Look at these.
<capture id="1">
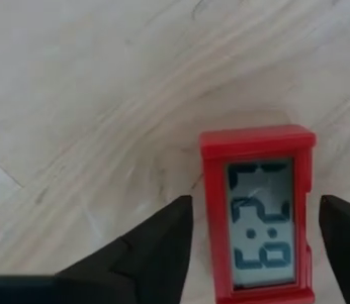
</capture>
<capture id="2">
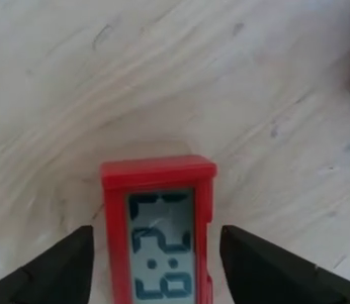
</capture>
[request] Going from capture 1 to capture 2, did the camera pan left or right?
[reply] right
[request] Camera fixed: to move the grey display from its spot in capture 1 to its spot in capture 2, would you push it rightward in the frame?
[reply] no
